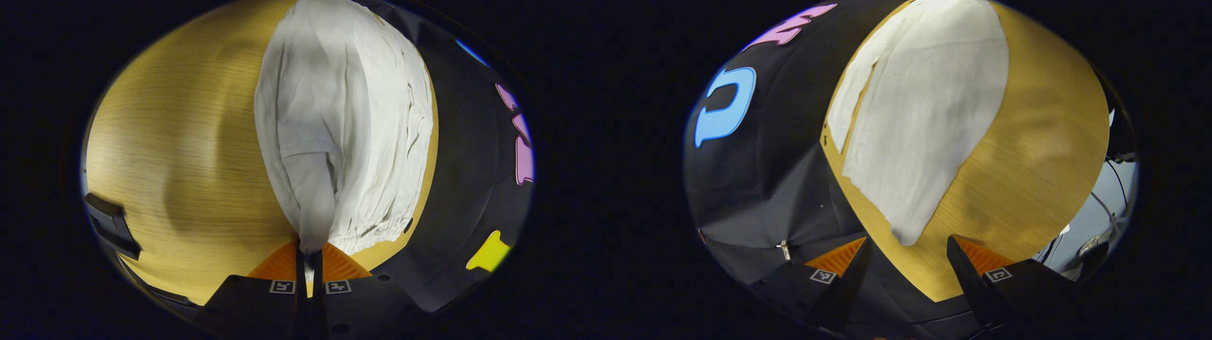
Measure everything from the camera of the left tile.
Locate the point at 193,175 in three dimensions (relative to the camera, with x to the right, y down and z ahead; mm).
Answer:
(-73, 1, 81)

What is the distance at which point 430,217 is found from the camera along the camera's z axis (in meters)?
0.356

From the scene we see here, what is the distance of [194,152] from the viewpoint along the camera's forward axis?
78 mm

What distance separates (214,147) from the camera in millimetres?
84

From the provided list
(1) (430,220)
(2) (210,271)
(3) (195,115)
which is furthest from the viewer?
(1) (430,220)

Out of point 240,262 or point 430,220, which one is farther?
point 430,220

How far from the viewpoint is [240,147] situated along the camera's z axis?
9.3cm

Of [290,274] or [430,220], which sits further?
[430,220]

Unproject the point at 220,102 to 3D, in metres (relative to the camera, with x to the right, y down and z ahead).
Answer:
(-0.054, -0.052, 0.077)

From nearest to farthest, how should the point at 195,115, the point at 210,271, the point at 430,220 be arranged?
1. the point at 195,115
2. the point at 210,271
3. the point at 430,220

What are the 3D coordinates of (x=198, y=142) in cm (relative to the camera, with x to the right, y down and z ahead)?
(-6.8, -2.3, 7.7)

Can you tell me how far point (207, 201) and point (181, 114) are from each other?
7.0 cm

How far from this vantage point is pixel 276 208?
119 mm

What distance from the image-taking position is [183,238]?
83 millimetres

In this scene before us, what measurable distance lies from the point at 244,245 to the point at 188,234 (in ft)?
0.168

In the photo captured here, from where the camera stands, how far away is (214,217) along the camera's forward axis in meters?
0.094

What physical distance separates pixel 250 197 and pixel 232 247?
5.8 cm

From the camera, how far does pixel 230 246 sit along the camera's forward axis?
0.105 m

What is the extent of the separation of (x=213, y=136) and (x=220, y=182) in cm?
3.5

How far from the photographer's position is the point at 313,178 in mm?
115

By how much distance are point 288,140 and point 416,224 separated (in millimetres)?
557

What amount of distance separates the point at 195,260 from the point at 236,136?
130 mm

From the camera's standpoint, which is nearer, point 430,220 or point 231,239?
point 231,239
